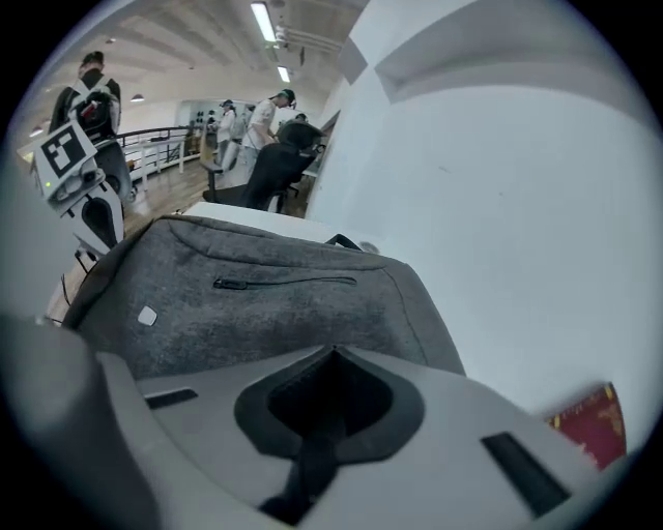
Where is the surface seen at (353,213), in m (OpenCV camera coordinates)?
(0.121, -0.283, 0.815)

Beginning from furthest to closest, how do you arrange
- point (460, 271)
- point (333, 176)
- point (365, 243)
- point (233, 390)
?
point (333, 176), point (365, 243), point (460, 271), point (233, 390)

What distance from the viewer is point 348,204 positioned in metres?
0.90

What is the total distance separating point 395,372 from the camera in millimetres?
65

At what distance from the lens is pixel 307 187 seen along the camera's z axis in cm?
288.0

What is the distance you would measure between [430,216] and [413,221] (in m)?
0.06

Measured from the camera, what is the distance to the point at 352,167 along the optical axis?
2.579 ft

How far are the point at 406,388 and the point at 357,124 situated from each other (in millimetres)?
1004

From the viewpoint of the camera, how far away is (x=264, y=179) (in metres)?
0.86

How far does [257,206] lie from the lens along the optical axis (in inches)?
41.02

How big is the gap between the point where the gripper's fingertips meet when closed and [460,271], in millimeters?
320

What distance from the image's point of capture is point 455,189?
0.951ft

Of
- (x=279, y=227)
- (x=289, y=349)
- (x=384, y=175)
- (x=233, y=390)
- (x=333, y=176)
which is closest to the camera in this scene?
(x=233, y=390)

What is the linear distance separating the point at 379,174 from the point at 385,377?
2.469ft

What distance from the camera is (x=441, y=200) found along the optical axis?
12.87 inches

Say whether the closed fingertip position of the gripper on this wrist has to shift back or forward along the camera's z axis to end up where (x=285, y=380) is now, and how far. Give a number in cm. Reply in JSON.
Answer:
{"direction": "back", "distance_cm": 4.6}

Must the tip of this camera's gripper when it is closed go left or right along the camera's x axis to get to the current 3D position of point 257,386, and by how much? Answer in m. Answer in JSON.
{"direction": "left", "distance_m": 0.024}

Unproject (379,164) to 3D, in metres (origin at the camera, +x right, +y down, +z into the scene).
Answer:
(0.225, -0.475, 0.633)

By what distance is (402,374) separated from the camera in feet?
0.20

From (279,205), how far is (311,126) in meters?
0.64

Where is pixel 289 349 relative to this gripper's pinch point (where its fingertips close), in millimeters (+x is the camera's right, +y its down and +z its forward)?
(-27, 15, 10)

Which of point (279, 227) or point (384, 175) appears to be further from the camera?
point (384, 175)

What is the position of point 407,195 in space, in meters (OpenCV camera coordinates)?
(0.246, -0.230, 0.450)

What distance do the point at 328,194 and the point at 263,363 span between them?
0.95 m

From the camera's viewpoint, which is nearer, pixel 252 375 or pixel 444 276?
pixel 252 375

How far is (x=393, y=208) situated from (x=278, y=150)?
672 mm

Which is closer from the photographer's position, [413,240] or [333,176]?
[413,240]
